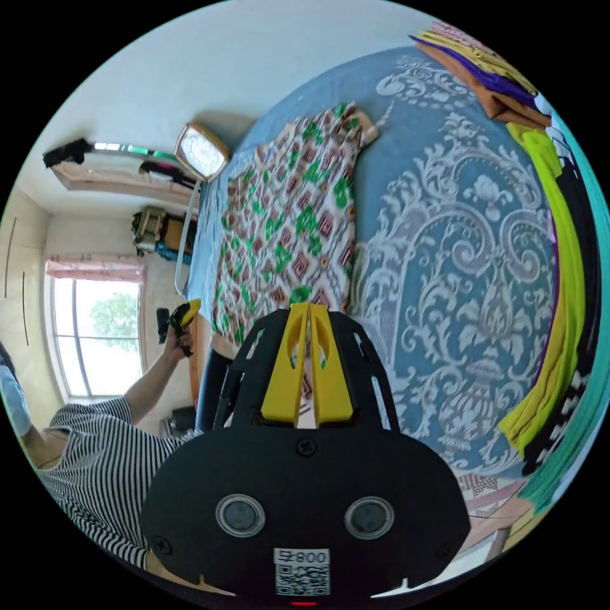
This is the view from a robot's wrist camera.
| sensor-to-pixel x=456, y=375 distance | 19.0 centimetres |
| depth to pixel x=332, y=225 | 35.8 centimetres |
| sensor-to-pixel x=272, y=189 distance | 53.4 centimetres |
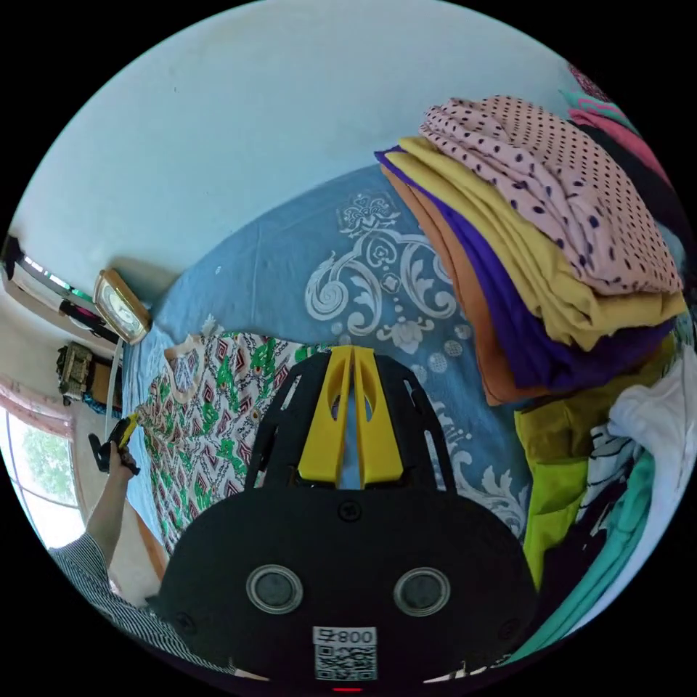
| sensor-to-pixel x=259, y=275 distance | 45.5 centimetres |
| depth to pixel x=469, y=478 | 20.1 centimetres |
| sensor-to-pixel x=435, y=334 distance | 26.9 centimetres |
